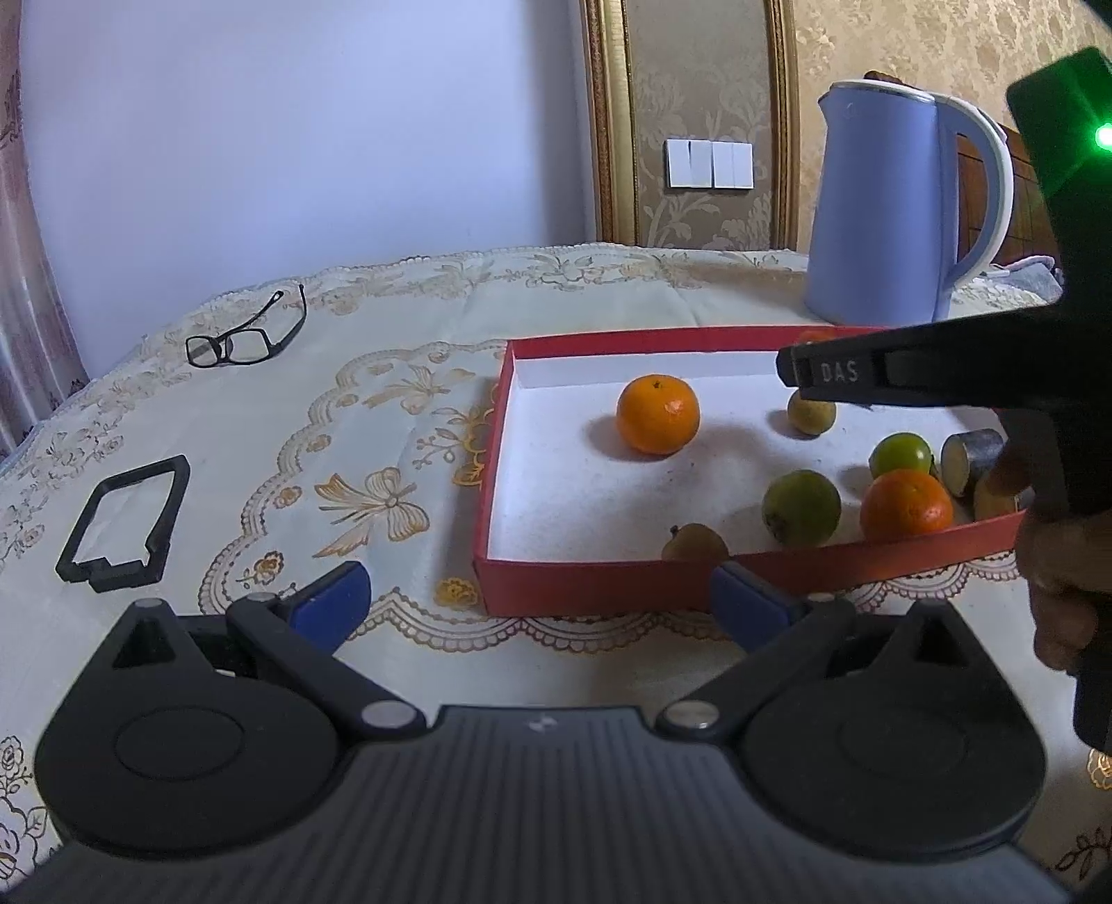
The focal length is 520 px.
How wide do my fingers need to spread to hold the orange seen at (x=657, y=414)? 1.8 inches
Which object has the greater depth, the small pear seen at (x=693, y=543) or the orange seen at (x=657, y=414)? The orange
